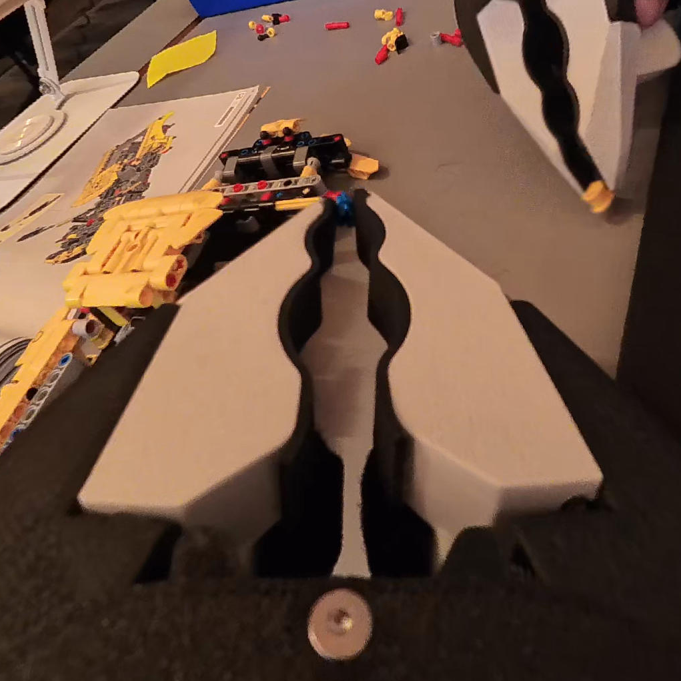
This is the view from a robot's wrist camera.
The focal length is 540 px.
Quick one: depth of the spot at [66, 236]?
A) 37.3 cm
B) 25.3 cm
A
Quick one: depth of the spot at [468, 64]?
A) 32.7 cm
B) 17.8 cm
A
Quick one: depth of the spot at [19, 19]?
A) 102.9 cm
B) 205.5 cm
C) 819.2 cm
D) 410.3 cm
B
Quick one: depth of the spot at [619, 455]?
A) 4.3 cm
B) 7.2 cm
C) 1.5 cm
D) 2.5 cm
B
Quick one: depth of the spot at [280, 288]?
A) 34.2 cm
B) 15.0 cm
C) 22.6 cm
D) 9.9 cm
D
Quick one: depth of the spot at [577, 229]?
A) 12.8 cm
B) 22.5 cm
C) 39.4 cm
B
